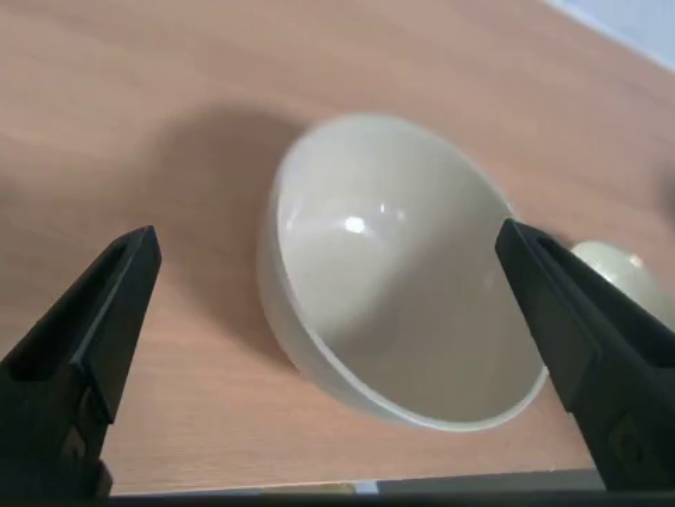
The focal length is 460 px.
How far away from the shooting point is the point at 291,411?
21.0 cm

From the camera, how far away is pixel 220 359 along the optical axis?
0.202 metres

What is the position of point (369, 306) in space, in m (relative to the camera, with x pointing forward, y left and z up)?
(0.253, -0.017, -0.029)

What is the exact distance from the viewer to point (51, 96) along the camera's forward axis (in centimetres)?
21.4

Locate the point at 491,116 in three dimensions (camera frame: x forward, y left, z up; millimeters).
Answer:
(448, -144, 130)

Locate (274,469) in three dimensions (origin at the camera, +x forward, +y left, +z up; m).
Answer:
(0.194, 0.027, -0.093)

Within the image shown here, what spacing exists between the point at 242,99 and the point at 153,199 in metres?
0.099

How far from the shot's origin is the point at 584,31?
2.189 feet

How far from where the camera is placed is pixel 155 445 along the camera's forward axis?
17.3cm

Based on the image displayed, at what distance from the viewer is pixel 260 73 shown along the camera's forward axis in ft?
0.993

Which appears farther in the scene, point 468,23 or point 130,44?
point 468,23

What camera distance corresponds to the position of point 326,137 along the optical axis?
0.216 metres

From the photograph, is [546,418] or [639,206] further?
[639,206]

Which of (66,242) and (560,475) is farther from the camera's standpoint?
(560,475)

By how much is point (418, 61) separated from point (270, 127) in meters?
0.202

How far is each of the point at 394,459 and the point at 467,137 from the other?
0.283m

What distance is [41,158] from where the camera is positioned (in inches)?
7.79

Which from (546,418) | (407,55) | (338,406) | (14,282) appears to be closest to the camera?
(14,282)

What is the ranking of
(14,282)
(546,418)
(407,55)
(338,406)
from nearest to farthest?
(14,282), (338,406), (546,418), (407,55)

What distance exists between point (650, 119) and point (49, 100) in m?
0.773

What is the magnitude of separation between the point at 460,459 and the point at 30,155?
0.263 metres

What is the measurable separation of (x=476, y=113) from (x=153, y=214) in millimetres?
326

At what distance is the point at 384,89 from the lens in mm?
372
